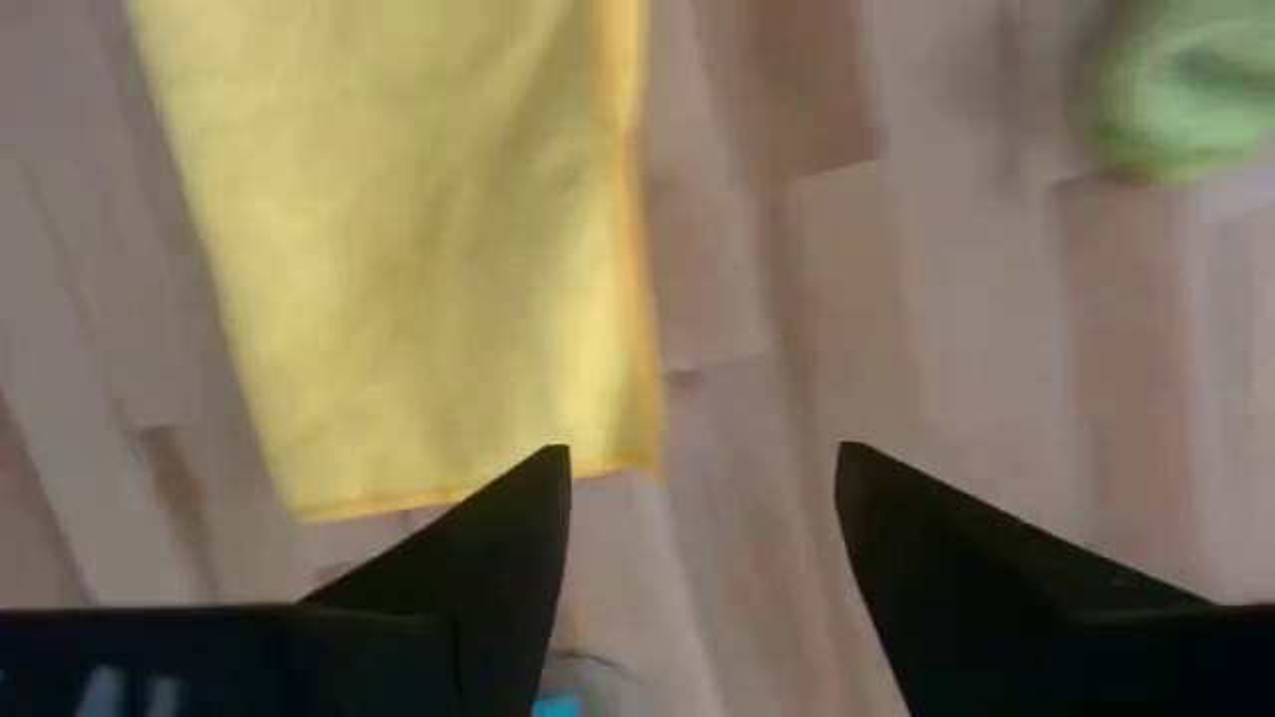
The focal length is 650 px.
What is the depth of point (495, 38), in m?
0.187
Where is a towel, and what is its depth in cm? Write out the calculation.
Pixel: (399, 238)
Edge pixels: (209, 261), (645, 245)
Size in the image = sqrt((645 - 209)^2 + (261 - 245)^2) = 436 px
Physical size: about 14.2 cm
Depth = focal length * physical size / size in the image = 650 * 14.2 / 436 = 21.2 cm
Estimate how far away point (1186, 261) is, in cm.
18.7
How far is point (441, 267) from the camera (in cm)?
20.3
